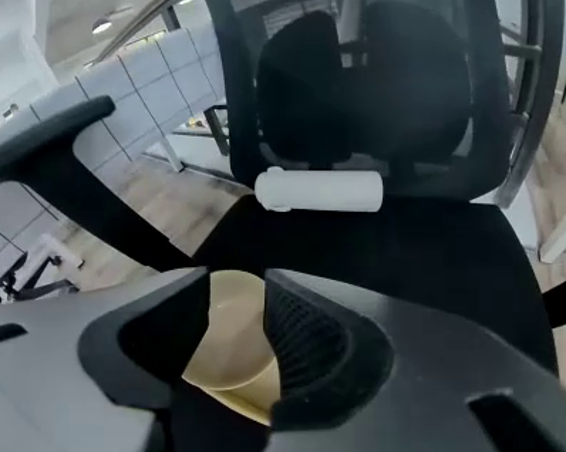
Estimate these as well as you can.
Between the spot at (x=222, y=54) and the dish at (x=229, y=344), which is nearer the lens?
the dish at (x=229, y=344)
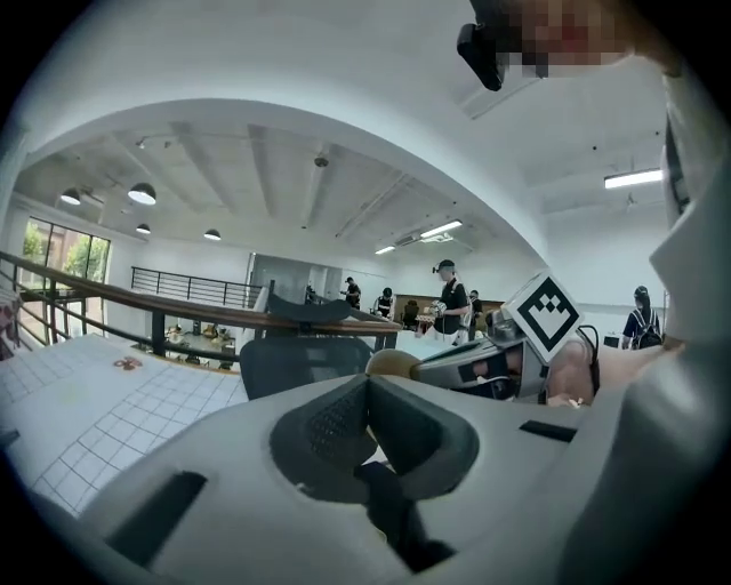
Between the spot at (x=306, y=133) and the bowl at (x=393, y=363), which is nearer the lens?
the bowl at (x=393, y=363)
